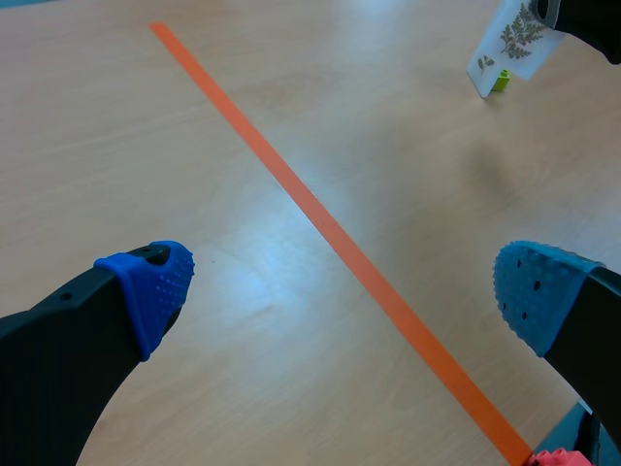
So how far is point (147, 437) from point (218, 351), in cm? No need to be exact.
6cm
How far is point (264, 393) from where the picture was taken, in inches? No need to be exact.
10in
